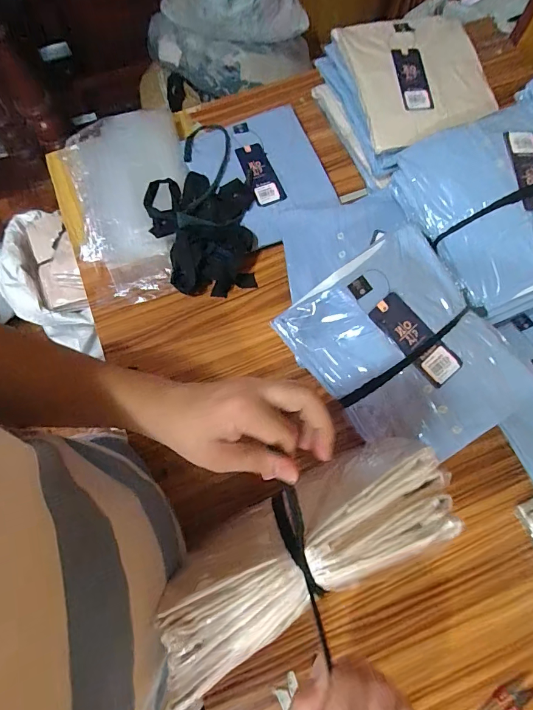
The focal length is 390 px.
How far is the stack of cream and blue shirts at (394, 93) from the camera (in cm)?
63.7
